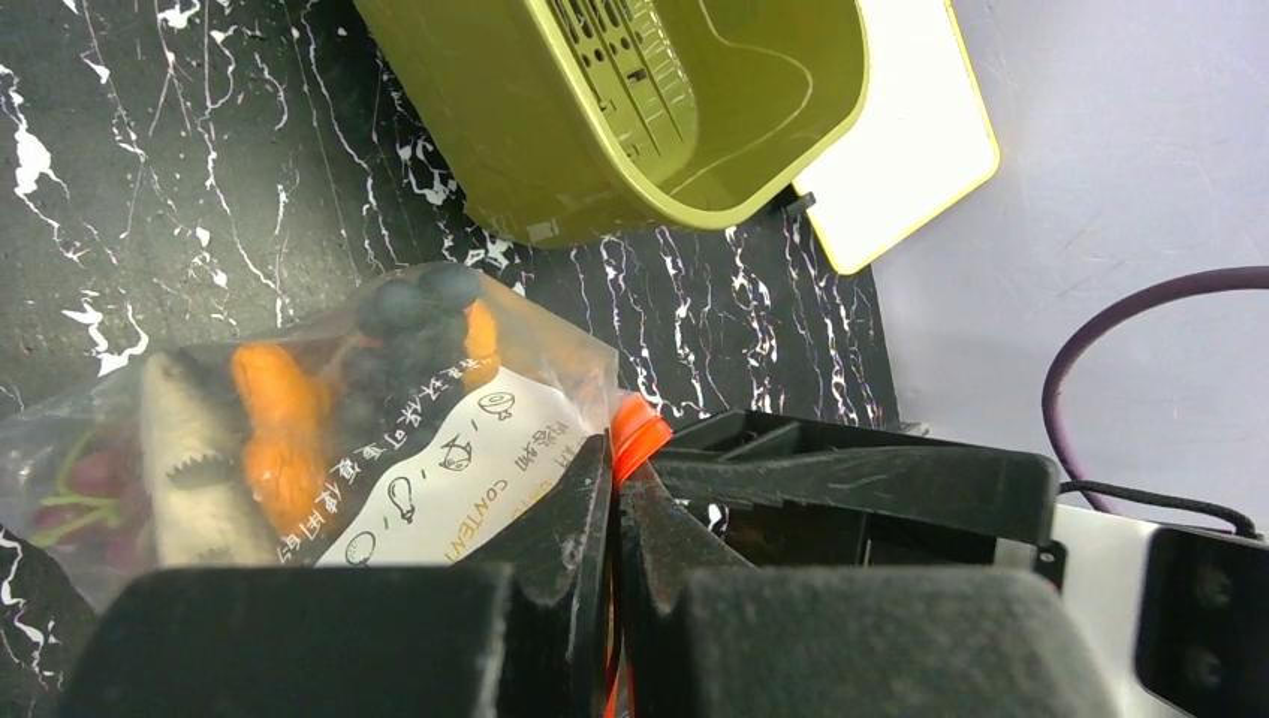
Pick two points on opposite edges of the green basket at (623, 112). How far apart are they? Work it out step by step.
Physical size ≈ 26.1 cm
Edge pixels: (425, 123), (852, 123)
Size in pixels = 852 - 425 = 427 px
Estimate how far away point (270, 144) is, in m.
0.343
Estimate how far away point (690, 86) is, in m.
0.527
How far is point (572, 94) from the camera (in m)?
0.269
